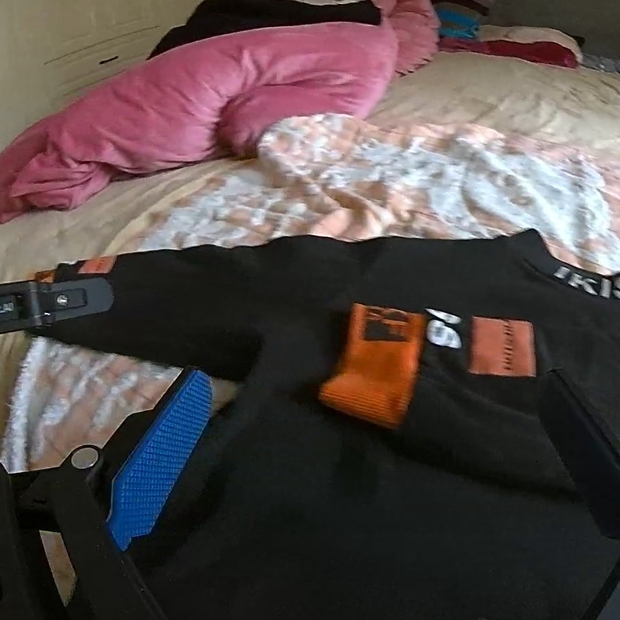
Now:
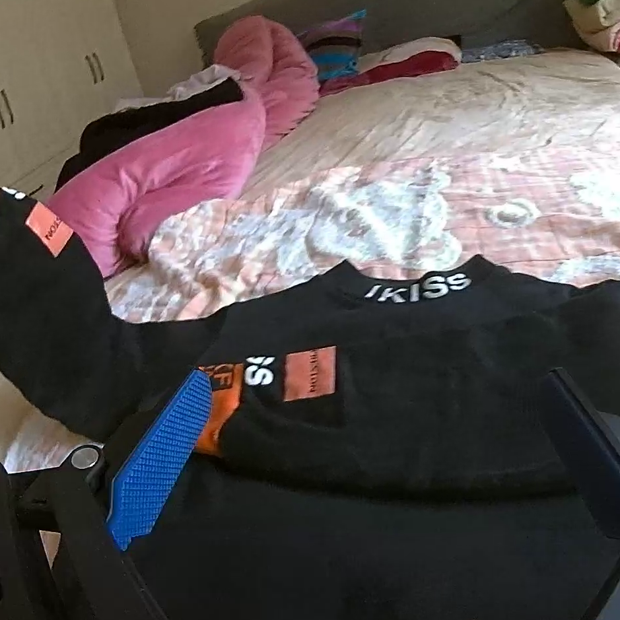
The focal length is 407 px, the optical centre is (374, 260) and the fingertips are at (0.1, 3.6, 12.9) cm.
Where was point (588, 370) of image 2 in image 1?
out of view
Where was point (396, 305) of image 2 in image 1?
[586, 295]
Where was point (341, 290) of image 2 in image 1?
[528, 261]
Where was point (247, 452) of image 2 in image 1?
[439, 431]
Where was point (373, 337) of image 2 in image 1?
[566, 323]
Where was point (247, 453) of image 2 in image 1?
[440, 432]
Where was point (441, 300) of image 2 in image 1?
out of view
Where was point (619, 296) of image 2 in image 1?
out of view
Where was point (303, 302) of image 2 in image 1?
[482, 260]
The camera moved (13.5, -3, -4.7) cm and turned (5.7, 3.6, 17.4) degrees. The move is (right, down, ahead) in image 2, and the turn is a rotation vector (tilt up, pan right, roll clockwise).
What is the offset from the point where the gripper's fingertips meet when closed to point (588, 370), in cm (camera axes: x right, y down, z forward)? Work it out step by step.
Same point in image 1: out of view, so can't triangulate
Depth ≈ 23.4 cm
Right of the camera ≈ 14.1 cm
Down from the camera ≈ 7.3 cm
From the fingertips = (right, down, depth) - fingertips = (14.1, 7.3, 23.4) - (0.1, 3.6, 12.9) = (14.0, 3.7, 10.5) cm
Is that point where the fingertips would close? no
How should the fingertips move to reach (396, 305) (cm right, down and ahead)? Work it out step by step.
Same point in image 1: (586, 295)
Lens distortion: too large to triangulate
Depth ≈ 34.4 cm
Right of the camera = (x - centre x) × depth / focal length = (396 - 374) × 34.4 / 407 = 1.9 cm
Down from the camera = (y - centre y) × depth / focal length = (305 - 260) × 34.4 / 407 = 3.8 cm
From the fingertips = (right, down, depth) - fingertips = (1.9, 3.8, 34.4) - (0.1, 3.6, 12.9) = (1.8, 0.2, 21.5) cm
Is that point where the fingertips would close? no
